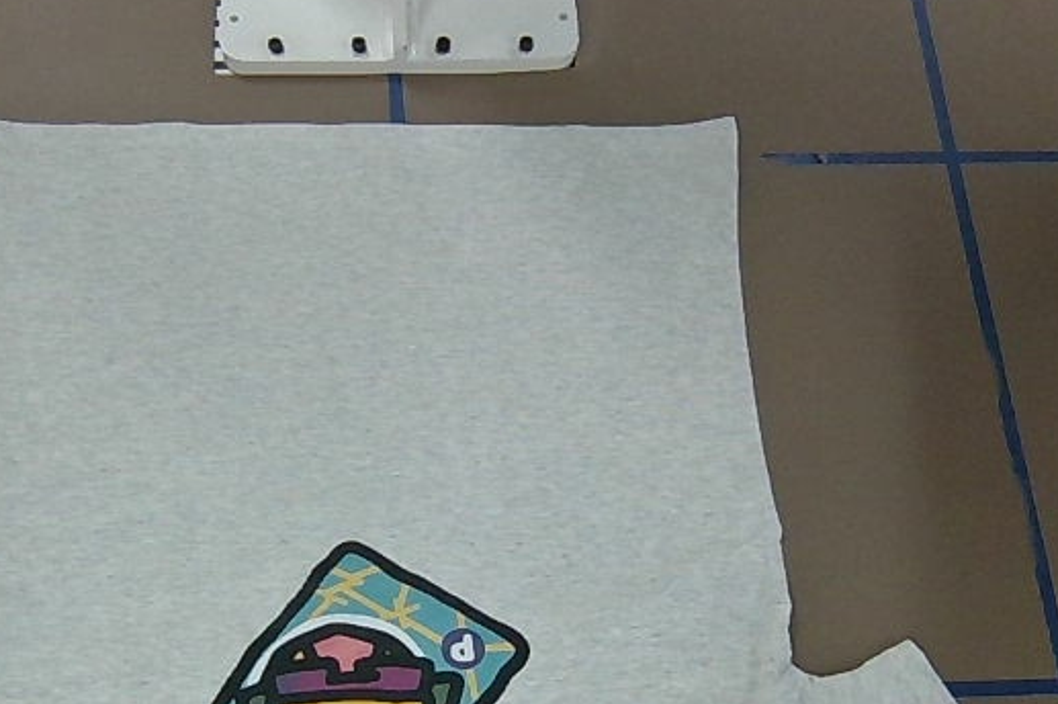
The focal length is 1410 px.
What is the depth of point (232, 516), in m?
0.88
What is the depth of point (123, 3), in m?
1.05
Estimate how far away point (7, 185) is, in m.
0.97
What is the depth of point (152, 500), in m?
0.88
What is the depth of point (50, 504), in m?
0.88
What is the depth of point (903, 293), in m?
0.97
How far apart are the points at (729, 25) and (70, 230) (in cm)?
50.9
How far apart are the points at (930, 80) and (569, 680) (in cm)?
55.2
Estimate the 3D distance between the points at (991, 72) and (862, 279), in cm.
22.8
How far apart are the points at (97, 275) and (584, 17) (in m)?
0.41
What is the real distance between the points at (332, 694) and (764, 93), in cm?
55.0
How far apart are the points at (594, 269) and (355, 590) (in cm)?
28.6
